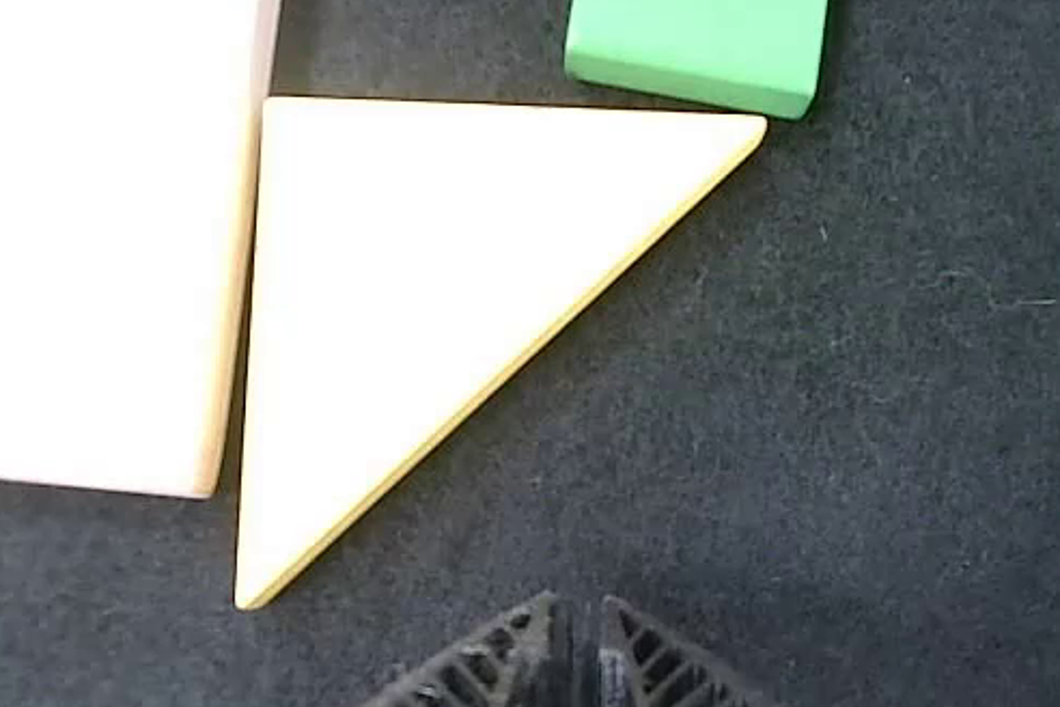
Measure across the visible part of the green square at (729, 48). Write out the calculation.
Real size ~ 3.5 cm
Endpoints: (565, 48), (821, 48)
Apparent size = 821 - 565 = 256 px
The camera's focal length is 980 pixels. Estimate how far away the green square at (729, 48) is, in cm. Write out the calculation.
Depth = focal length * real size / apparent size = 980 * 3.5 / 256 = 13.4 cm
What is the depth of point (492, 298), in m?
0.127
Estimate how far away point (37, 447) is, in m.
0.131
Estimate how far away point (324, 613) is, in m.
0.129
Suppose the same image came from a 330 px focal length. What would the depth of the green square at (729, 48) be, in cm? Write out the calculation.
Depth = focal length * real size / apparent size = 330 * 3.5 / 256 = 4.5 cm
